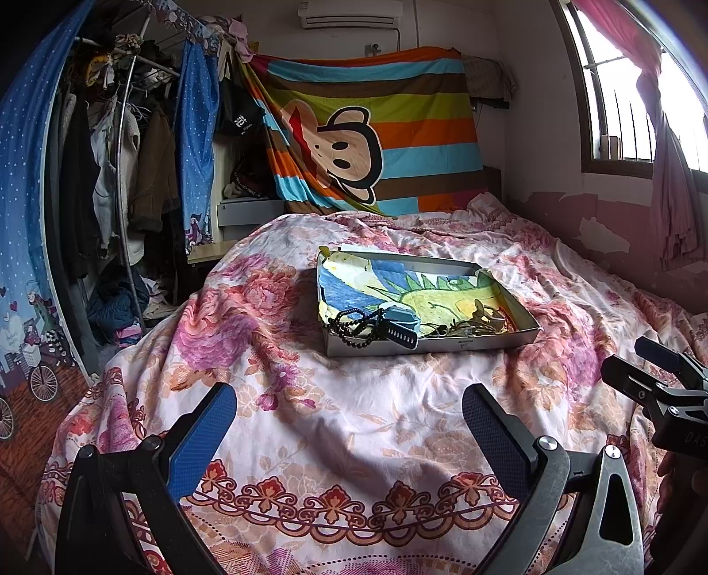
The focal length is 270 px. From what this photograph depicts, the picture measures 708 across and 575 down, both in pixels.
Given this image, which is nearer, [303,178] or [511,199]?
[303,178]

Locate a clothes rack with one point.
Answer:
(119,155)

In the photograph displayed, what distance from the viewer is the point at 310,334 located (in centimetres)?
35.3

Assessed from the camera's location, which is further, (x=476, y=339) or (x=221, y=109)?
(x=221, y=109)

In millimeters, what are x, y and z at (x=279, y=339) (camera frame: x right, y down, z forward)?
(-90, 40, 338)

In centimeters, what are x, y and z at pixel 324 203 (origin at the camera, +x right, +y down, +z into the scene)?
(-14.1, -57.8, 142.7)

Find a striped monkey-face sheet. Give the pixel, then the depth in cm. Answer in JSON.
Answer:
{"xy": [367, 132], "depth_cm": 146.3}

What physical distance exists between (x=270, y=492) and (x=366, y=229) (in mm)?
660

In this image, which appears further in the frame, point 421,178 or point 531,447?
point 421,178

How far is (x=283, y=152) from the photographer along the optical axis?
1.256 m

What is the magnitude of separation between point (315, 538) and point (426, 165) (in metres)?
1.897

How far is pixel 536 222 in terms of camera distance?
1383mm

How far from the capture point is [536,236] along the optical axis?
1140 mm

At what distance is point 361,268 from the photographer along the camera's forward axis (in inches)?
20.53

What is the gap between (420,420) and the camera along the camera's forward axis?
0.801 ft

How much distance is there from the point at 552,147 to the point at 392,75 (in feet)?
3.681

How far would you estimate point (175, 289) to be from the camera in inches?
43.15

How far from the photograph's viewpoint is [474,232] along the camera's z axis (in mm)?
1348

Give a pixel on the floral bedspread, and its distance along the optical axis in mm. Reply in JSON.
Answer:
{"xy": [354, 442], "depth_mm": 201}

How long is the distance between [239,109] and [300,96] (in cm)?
44.2
